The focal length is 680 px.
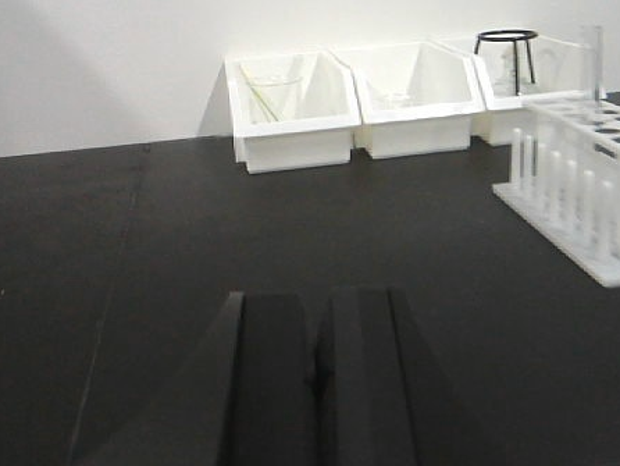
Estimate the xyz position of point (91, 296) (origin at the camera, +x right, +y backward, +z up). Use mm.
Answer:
(-181, -577, -52)

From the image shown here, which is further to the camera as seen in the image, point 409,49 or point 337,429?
point 409,49

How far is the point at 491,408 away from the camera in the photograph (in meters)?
0.416

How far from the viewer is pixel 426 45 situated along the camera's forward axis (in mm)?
1001

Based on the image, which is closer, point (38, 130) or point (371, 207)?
point (371, 207)

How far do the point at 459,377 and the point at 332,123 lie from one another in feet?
1.423

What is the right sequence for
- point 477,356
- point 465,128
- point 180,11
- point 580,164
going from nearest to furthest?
point 477,356 < point 580,164 < point 465,128 < point 180,11

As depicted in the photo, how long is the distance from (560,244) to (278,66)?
1.774 feet

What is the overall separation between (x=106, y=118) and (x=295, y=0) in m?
0.326

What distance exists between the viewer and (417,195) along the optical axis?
73.5cm

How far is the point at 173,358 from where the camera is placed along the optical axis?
1.601 feet

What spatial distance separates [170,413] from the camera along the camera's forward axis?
0.286ft

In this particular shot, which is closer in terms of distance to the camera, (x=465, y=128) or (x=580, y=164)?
(x=580, y=164)

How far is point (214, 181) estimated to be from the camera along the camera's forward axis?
2.716 feet

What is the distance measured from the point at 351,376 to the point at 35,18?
0.966m

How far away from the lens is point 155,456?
0.077 m

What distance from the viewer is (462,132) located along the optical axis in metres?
0.861

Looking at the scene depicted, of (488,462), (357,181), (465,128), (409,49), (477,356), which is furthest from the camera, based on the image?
(409,49)

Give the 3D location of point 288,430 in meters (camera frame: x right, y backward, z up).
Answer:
(-0.003, -0.090, -0.025)

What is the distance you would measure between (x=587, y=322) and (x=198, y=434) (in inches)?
18.10

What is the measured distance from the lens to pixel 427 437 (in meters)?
0.084

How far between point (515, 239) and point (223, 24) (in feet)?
1.830

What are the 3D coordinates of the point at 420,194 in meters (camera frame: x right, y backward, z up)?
(0.119, -0.739, 0.042)
